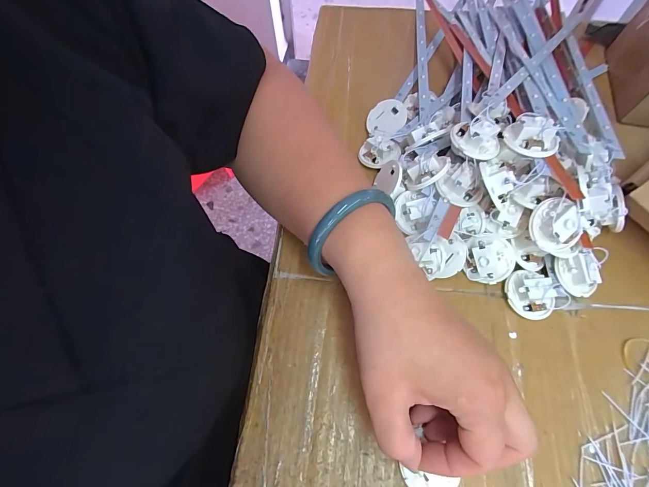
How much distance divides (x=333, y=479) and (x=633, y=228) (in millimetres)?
306

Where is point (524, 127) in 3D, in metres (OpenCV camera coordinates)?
(0.145, -0.084, 0.248)

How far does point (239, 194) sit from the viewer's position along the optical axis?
4.159ft

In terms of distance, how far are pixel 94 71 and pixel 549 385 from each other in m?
0.321

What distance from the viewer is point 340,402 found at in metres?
0.242

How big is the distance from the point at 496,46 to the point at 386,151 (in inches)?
7.00

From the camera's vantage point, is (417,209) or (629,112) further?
(629,112)

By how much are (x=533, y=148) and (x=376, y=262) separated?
15.3cm

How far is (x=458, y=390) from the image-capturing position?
16.8 cm

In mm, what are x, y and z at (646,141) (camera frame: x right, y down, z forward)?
(318, -101, 339)

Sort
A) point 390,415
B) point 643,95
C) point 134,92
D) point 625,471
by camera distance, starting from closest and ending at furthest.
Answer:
point 134,92 → point 390,415 → point 625,471 → point 643,95

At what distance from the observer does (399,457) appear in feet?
0.623

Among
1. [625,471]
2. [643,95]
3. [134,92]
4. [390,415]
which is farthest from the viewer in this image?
[643,95]

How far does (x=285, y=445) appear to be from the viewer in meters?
0.230

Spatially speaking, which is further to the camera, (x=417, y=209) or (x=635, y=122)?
(x=635, y=122)

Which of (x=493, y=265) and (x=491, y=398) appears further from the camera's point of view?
(x=493, y=265)

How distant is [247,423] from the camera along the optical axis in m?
0.236

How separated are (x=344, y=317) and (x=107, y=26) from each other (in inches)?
8.75

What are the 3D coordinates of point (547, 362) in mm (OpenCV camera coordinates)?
(162, 86, 249)

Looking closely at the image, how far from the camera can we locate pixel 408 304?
0.184m

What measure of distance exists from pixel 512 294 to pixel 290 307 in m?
0.171

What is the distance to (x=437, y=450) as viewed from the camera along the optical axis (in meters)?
0.200

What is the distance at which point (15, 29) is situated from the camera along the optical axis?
12.3 cm
